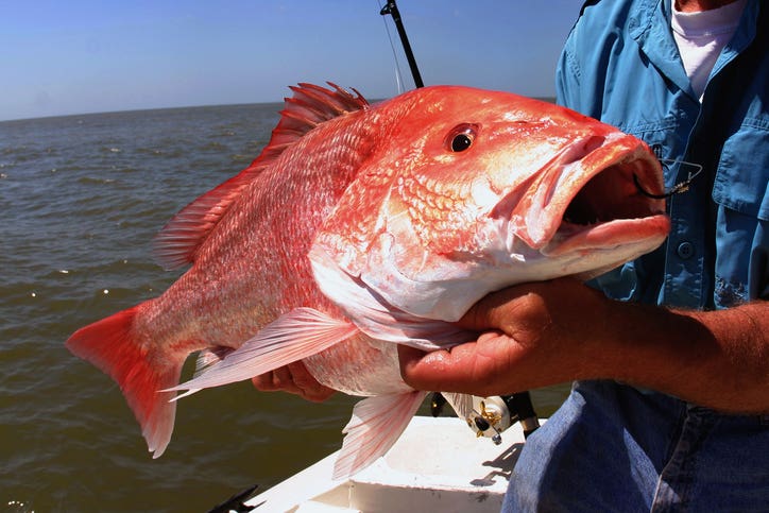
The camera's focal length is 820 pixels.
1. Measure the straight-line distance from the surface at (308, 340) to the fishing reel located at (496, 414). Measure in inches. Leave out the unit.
17.9
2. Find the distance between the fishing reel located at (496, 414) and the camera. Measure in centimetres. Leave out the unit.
99.8
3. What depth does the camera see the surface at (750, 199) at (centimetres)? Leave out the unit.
63.9
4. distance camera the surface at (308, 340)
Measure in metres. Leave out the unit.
0.608
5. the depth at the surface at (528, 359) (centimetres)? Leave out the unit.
51.9
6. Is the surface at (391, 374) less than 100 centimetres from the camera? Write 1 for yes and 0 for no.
1
